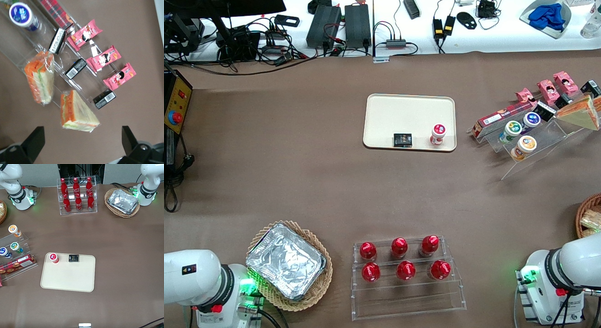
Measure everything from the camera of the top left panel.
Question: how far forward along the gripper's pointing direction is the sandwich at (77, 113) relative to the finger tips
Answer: ~15.9 cm

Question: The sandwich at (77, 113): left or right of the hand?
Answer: left

